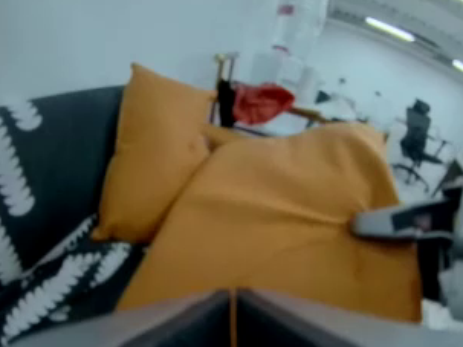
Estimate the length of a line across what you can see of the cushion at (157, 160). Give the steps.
Physical span ~ 32.8 cm
Edge pixels: (140, 241), (174, 81)
Apparent span = sqrt((174 - 140)**2 + (241 - 81)**2) = 164 px
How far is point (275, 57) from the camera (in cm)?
107.6
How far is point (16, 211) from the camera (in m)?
0.28
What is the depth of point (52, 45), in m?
0.33
